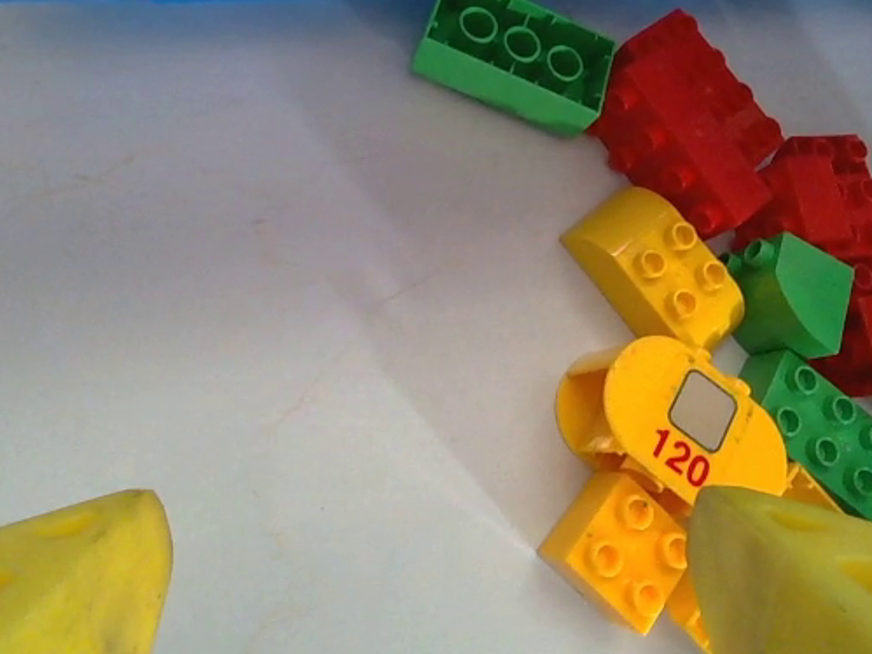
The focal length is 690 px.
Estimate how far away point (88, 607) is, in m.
0.074
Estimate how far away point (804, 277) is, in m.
0.220
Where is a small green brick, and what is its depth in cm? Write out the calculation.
Position in the image: (794, 285)
Endpoints: (783, 347), (791, 234)
Apparent size = √((791 - 783)² + (347 - 234)²) = 113 px
Actual size ≈ 3.7 cm
Depth = focal length · actual size / apparent size = 690 · 3.7 / 113 = 22.6 cm
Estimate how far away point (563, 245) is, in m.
0.236
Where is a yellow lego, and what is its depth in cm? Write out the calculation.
Position in the image: (638, 250)
Endpoints: (602, 204), (716, 344)
Apparent size = √((716 - 602)² + (344 - 204)²) = 181 px
Actual size ≈ 5.9 cm
Depth = focal length · actual size / apparent size = 690 · 5.9 / 181 = 22.5 cm
